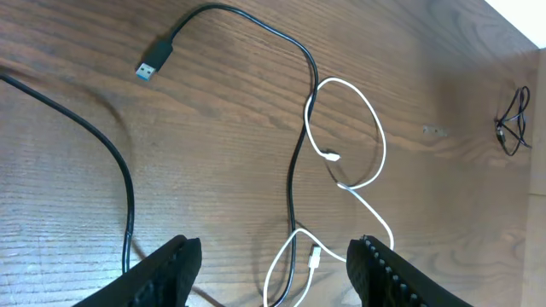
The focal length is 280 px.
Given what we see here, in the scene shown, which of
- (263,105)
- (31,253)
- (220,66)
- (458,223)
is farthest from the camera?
(458,223)

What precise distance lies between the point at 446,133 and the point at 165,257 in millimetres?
577

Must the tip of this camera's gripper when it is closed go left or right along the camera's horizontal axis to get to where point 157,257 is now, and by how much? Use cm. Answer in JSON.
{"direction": "left", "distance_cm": 3.1}

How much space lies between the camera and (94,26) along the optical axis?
0.745ft

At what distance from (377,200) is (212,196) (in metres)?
0.262

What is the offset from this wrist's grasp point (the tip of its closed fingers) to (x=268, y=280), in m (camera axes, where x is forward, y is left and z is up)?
(0.228, 0.007, -0.115)

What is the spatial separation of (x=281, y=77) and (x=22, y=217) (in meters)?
0.268

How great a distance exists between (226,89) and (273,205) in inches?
5.57

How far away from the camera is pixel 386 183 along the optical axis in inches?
17.02

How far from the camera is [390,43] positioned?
429 mm

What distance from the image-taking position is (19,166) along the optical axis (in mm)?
205

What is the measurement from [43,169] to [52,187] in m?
0.015

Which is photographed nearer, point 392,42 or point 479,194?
point 392,42

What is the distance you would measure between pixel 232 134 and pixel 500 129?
682 millimetres

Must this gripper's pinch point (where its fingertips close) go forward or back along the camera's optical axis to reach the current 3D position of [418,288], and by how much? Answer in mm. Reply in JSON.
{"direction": "back", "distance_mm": 35}

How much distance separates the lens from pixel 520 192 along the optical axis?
0.735 m

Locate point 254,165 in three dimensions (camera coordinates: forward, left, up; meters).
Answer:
(0.309, 0.022, -0.013)

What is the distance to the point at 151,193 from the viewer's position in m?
0.254

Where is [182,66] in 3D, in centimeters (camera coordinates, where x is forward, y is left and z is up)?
(26.5, 8.8, 8.4)

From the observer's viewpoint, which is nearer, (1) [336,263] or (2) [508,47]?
(1) [336,263]

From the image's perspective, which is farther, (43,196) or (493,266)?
(493,266)

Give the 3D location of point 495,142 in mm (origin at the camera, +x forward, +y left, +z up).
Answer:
(643, -517, 26)

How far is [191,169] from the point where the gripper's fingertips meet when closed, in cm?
19.6

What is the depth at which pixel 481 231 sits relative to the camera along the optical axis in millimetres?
617

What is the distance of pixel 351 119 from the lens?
38.7 centimetres

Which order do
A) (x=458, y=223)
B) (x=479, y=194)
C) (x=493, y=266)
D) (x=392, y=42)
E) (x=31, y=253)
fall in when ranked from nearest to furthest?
(x=31, y=253) < (x=392, y=42) < (x=458, y=223) < (x=479, y=194) < (x=493, y=266)

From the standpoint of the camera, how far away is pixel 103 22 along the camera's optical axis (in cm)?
23.0
